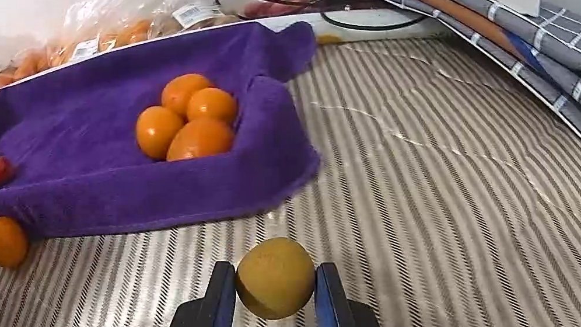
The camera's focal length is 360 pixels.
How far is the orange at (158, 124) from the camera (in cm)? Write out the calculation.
Real size ≈ 3.1 cm
Endpoints: (143, 152), (167, 109)
Size in the image = √((167 - 143)² + (152 - 109)²) = 49 px
Distance from the camera = focal length · real size / size in the image = 360 · 3.1 / 49 = 22.8 cm
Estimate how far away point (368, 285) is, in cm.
14.7
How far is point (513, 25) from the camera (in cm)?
20.1
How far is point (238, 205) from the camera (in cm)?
18.0
